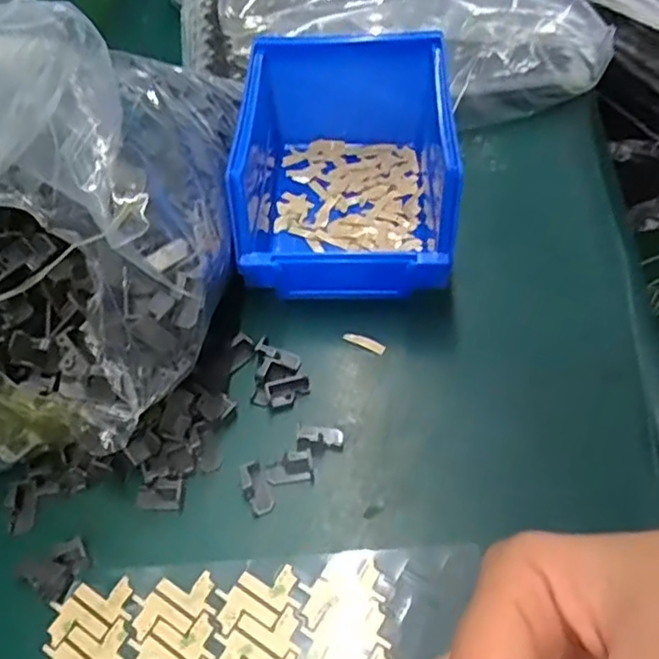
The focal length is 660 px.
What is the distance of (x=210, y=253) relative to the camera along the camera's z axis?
27.6cm

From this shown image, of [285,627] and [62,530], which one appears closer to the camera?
[285,627]

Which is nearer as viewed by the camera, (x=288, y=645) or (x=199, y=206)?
(x=288, y=645)

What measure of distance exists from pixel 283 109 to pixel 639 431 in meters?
0.261

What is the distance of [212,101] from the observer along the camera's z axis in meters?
0.338

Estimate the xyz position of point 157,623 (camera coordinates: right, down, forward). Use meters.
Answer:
(-0.068, 0.116, 0.252)

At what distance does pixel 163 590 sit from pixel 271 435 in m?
0.080

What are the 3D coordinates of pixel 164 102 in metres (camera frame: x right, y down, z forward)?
(-0.075, -0.102, 0.297)

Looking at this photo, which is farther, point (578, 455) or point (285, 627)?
point (578, 455)

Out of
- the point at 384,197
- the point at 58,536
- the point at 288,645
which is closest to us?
the point at 288,645

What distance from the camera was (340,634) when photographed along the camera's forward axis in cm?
24.9

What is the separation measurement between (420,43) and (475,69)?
7.2cm

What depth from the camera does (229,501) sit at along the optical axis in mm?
283

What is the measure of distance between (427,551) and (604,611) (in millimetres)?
118

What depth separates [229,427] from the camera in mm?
303

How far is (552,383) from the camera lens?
322 mm

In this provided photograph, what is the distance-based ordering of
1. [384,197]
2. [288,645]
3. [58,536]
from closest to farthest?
1. [288,645]
2. [58,536]
3. [384,197]

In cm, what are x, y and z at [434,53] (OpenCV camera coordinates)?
(5.6, -14.7, 35.8)

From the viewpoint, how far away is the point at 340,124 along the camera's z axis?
0.403 m

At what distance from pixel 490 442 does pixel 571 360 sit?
63 millimetres

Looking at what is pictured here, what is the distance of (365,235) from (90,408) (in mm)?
182

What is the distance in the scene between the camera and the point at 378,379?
0.317 meters

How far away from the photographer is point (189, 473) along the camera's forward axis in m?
0.289
